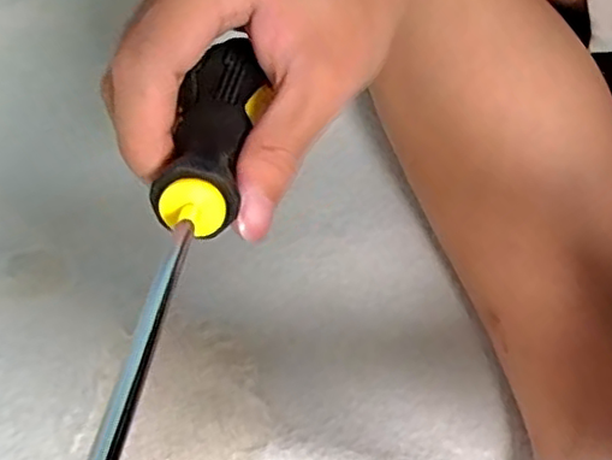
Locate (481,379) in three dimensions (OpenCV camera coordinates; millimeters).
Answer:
(89, 75, 345)

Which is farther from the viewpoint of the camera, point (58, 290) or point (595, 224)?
point (58, 290)

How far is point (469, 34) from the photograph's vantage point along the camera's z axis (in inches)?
12.41

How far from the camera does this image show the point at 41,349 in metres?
0.371

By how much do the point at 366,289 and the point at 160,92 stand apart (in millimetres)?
209

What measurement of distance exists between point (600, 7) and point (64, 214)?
12.46 inches

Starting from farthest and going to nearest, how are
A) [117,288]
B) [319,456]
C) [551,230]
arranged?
[117,288] > [319,456] > [551,230]

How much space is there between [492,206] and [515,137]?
3.4 centimetres

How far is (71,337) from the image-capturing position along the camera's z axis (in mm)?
370

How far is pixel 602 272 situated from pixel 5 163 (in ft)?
1.110

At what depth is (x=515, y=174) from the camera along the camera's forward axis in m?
0.305

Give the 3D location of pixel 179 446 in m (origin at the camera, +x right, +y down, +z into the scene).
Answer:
(-0.059, 0.102, 0.343)

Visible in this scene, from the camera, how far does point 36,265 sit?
0.388m

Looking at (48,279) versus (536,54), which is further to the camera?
(48,279)

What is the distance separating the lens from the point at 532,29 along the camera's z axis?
0.316 metres

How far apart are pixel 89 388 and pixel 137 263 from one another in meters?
0.068

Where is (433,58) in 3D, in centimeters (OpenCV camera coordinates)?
(6.2, -8.3, 32.0)

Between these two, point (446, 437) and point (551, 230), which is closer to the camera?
point (551, 230)

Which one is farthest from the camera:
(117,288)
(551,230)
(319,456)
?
(117,288)

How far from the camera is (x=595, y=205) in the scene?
30.4 centimetres

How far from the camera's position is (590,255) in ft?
0.979

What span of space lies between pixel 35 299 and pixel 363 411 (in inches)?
7.16

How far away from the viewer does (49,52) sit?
0.445 metres
